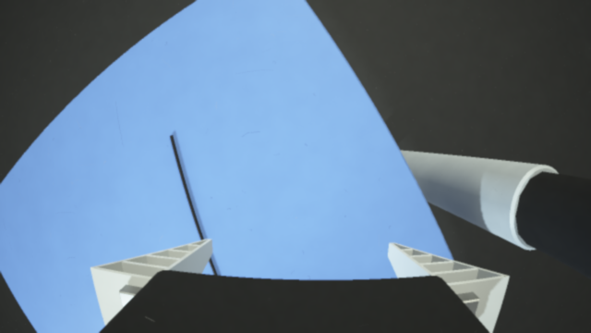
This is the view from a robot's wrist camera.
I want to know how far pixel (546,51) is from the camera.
About 1110 mm.
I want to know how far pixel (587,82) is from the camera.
About 1116 mm.
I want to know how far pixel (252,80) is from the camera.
About 250 mm.
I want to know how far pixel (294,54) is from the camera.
About 248 mm.
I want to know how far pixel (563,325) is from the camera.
About 1238 mm.
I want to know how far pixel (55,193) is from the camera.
About 261 mm.
